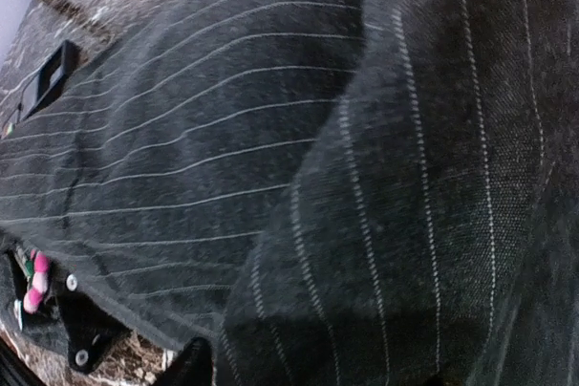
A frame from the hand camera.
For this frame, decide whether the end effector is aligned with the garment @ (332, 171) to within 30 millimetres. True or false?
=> False.
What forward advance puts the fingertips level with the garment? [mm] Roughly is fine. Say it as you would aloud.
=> Five millimetres.
